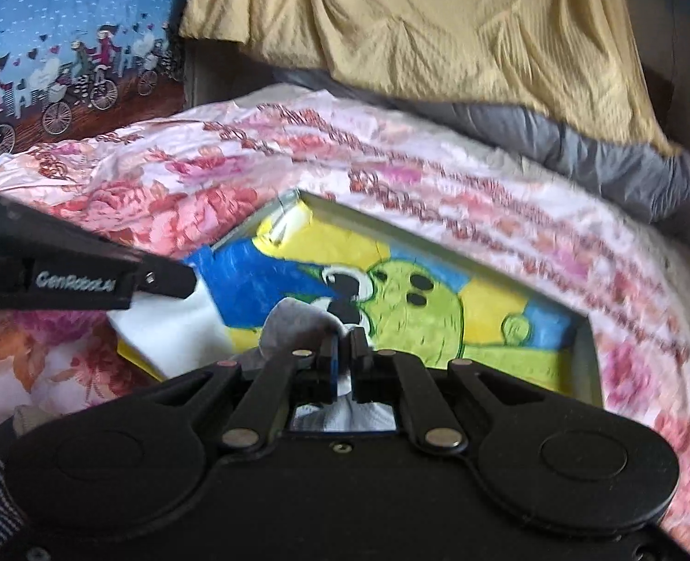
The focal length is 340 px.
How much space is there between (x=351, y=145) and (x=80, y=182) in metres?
0.448

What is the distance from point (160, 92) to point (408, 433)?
135.1 centimetres

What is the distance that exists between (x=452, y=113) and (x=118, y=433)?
2.866 ft

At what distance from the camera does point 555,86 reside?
2.107 ft

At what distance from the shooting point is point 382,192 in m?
0.449

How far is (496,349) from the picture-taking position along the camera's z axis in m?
0.285

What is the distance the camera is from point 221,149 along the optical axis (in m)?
0.480

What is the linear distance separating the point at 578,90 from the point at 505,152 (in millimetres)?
274

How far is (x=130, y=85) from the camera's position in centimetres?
85.3

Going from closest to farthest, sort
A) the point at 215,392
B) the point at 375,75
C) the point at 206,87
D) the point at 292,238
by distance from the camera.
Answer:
the point at 215,392 < the point at 292,238 < the point at 375,75 < the point at 206,87

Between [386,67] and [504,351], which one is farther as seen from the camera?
[386,67]

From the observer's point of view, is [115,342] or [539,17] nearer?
[115,342]

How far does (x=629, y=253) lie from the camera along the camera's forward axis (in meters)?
0.483

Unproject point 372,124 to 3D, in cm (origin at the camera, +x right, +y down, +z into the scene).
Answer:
(5.5, -31.0, 64.2)

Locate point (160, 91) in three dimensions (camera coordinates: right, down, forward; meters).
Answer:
(-0.676, -0.676, 0.989)

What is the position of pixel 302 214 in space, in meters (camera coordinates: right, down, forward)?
(-0.045, -0.070, 0.365)

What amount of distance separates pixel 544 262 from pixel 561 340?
145 millimetres

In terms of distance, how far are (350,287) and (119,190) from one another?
0.298 m

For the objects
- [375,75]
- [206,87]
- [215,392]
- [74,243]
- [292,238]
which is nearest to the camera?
[215,392]

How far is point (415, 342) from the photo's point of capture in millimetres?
282

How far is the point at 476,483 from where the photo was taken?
48 mm

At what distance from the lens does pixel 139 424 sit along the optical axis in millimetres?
57
